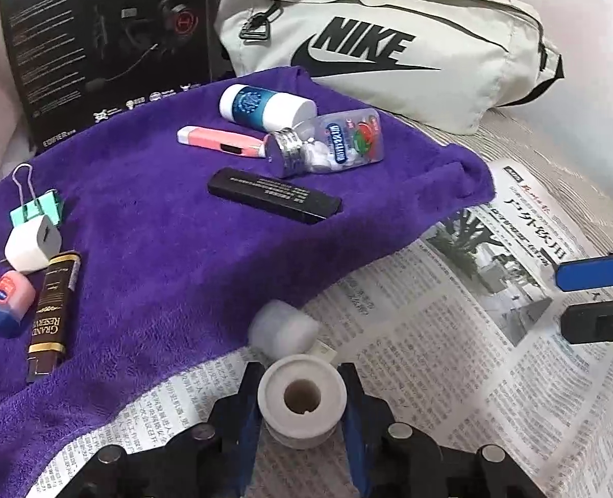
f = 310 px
Tell me the depth offset from the point at (x=33, y=351) to the point at (x=319, y=96).
Answer:
Approx. 15.2 cm
In this picture, how far from the camera is the point at (x=81, y=330)?
Answer:
Approx. 12.1 cm
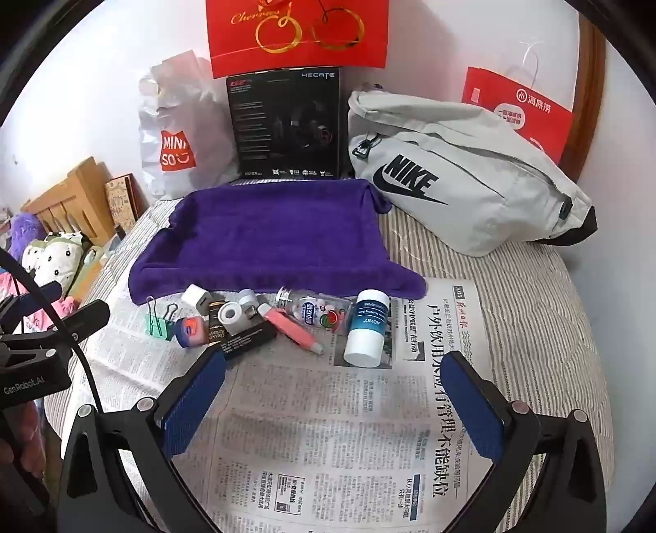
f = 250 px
In this picture, how far from the camera is the point at (x=440, y=183)?
Answer:
Approx. 30.8 cm
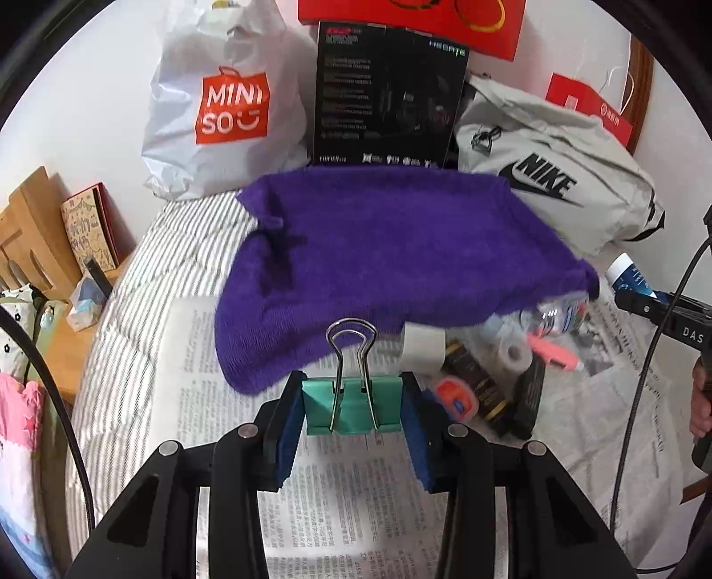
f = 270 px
In this picture, how far from the camera is the point at (x=264, y=136)?
Answer:
Approx. 26.0 cm
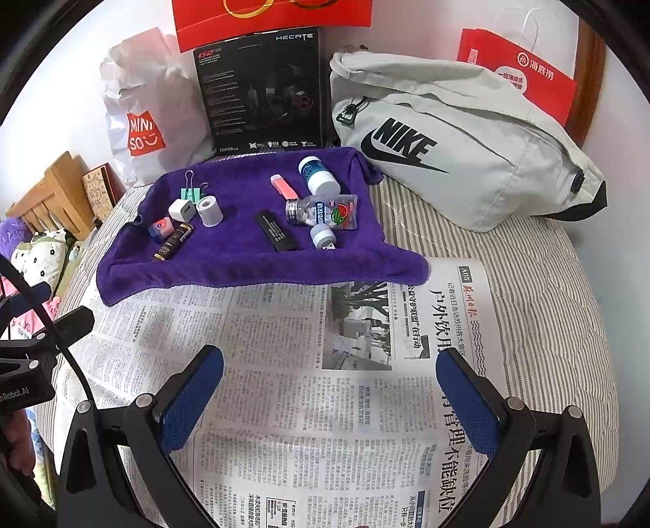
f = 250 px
In this picture, how far from the camera is the point at (x=382, y=343)?
Answer:
Approx. 21.3 cm
